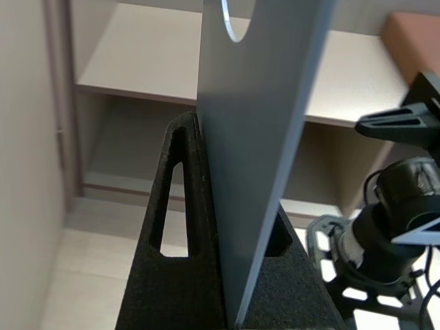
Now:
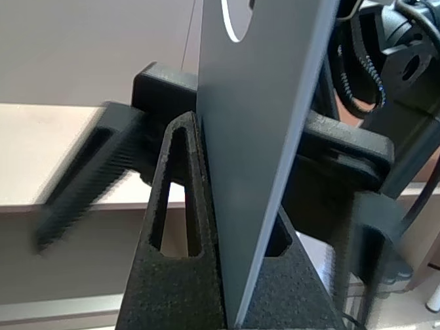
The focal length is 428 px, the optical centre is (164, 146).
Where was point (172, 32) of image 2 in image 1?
out of view
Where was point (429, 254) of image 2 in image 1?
out of view
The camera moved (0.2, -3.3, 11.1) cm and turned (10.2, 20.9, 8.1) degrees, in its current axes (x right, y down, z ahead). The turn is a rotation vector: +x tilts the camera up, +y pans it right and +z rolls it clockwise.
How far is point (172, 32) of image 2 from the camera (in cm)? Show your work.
Match in image 1: out of view, so can't triangulate
Depth by eye ≈ 120.5 cm
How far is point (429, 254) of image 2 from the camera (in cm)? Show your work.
Match in image 1: out of view, so can't triangulate
Depth by eye ≈ 129.6 cm
